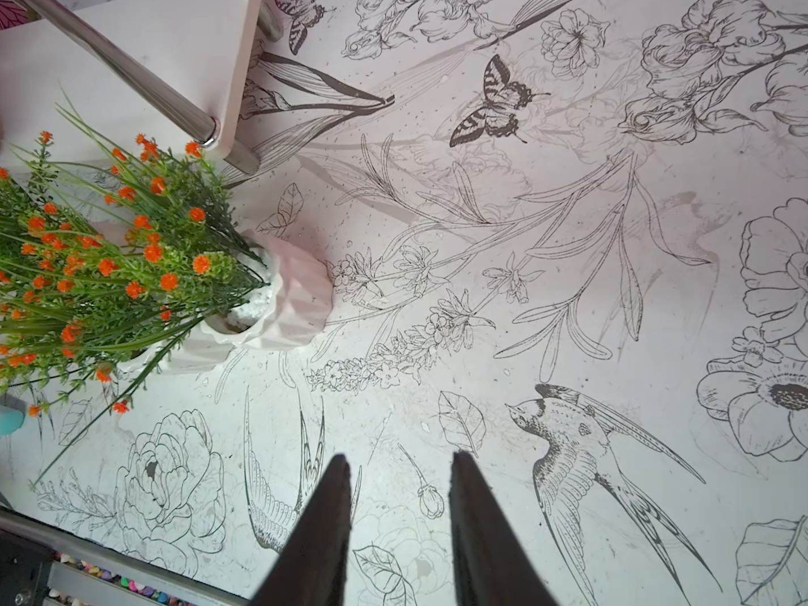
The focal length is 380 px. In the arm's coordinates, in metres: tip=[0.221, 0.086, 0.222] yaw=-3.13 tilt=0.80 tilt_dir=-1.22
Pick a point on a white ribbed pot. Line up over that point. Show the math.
White ribbed pot: at (296, 316)
Where the gripper would land: (492, 411)
Error right in the image ≈ -0.143 m
Error up in the image ≈ 0.066 m
Image right, in the arm's axes = (cos(yaw), sin(yaw)) = (cos(-3.13), sin(-3.13)) = (-1.000, -0.012)
Image up, in the arm's axes = (-sin(yaw), cos(yaw)) = (0.012, -1.000)
Move = error right × image right + error up × image up = -0.143 × (-1.000, -0.012) + 0.066 × (0.012, -1.000) = (0.144, -0.064) m
New position = tip + move = (0.221, 0.086) + (0.144, -0.064) = (0.365, 0.022) m
Distance to move = √(0.144² + (-0.064)²) = 0.158 m
Lined up before moving (within 0.02 m)? 0.158 ≥ 0.02, so no
